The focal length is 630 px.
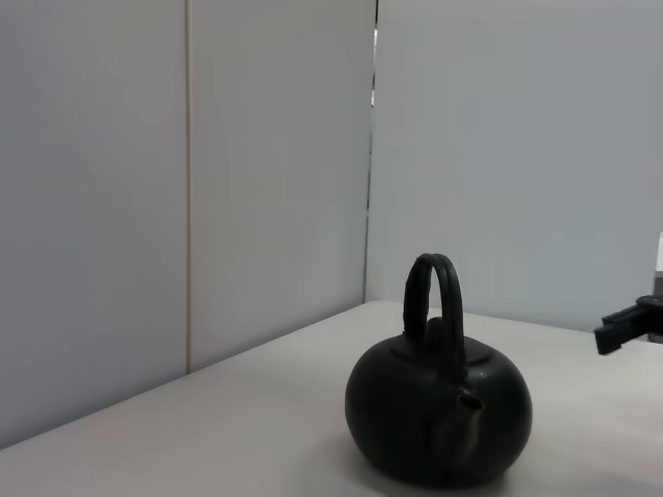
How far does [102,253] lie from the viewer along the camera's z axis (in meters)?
0.548

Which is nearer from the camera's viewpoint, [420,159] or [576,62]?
[576,62]

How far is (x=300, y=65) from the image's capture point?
0.781 metres

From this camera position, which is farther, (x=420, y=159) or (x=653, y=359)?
(x=420, y=159)

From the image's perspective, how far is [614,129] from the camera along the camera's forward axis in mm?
806

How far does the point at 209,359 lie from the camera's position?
688mm

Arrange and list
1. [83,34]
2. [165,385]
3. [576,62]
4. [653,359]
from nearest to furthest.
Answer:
[83,34]
[165,385]
[653,359]
[576,62]

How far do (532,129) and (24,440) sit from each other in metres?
0.698

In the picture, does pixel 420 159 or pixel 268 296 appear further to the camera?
pixel 420 159

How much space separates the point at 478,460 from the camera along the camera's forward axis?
1.372ft

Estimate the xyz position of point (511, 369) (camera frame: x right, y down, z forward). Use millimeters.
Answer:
(130, 83, 444)

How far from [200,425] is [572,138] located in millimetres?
598

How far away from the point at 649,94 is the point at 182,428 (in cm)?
66.8

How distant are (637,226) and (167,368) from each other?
23.70 inches

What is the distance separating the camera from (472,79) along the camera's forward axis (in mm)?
883

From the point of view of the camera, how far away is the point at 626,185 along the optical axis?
809 mm

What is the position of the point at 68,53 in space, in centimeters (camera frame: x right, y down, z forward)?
(-20.1, -15.6, 50.0)

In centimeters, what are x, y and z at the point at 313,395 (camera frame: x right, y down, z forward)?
(-1.1, 13.8, 60.6)

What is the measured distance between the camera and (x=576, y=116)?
0.824m

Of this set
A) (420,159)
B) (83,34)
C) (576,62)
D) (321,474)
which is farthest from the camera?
(420,159)

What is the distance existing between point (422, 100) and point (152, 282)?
20.08 inches

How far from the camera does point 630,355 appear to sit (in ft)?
2.453

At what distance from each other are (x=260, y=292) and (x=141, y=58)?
307 mm
